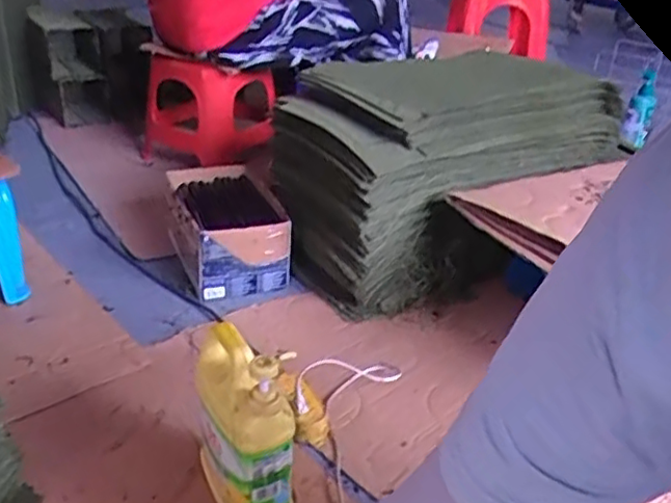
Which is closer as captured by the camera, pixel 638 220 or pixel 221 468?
pixel 638 220

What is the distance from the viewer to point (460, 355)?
1.103 metres

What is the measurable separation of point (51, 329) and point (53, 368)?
0.103m

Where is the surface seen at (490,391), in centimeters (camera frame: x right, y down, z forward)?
(7.2, 6.5, 31.2)

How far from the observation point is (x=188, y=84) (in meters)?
1.696

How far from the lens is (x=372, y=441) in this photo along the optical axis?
91.5 centimetres

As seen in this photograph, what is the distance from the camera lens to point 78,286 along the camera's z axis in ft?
3.935

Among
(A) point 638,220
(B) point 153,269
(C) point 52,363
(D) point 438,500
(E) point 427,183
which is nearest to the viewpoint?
(A) point 638,220

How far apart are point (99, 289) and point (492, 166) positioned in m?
0.736

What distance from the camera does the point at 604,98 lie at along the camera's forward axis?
1.325 metres

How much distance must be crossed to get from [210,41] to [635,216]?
1510 millimetres

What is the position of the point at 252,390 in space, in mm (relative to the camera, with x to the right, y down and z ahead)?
(-84, 141, 680)

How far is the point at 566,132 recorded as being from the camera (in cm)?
126.8

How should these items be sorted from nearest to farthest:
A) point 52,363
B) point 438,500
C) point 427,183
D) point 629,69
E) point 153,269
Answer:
point 438,500 → point 52,363 → point 427,183 → point 153,269 → point 629,69

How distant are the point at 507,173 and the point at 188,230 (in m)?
0.587

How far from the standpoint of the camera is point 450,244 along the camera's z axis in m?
1.178

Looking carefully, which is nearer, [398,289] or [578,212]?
[578,212]

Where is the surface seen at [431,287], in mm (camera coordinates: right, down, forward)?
(170, 63, 1186)

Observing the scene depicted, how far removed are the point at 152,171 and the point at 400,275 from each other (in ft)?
2.778

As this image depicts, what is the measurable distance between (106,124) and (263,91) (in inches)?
19.59

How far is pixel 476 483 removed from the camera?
1.068ft

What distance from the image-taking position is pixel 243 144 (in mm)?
1843

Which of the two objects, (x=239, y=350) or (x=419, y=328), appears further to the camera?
(x=419, y=328)
